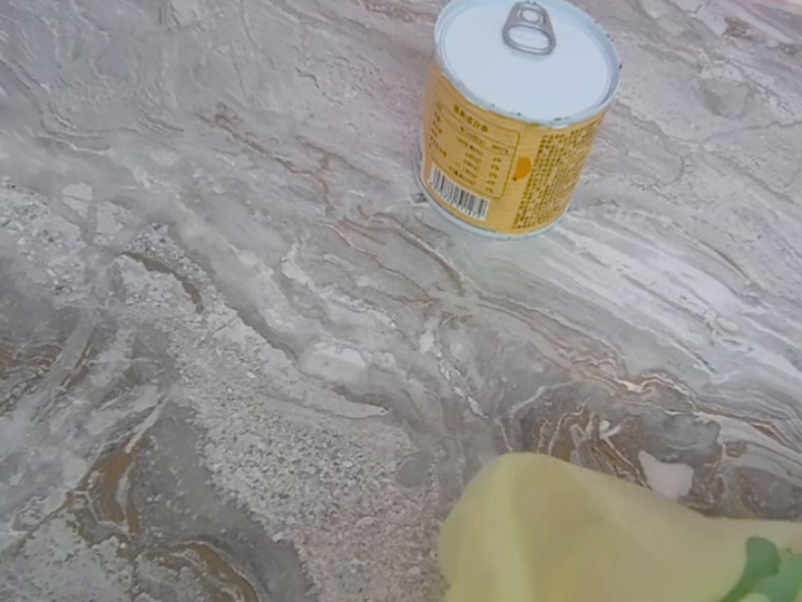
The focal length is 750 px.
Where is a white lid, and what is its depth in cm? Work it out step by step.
Position in the image: (522, 51)
Edge pixels: (436, 28), (616, 81)
Size in the image = sqrt((616 - 436)^2 + (81 - 28)^2) = 188 px
Real size: about 7.3 cm
Depth = focal length * real size / size in the image = 750 * 7.3 / 188 = 29.1 cm
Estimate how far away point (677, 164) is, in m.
0.368
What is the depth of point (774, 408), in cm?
30.3
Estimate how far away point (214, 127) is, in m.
0.331
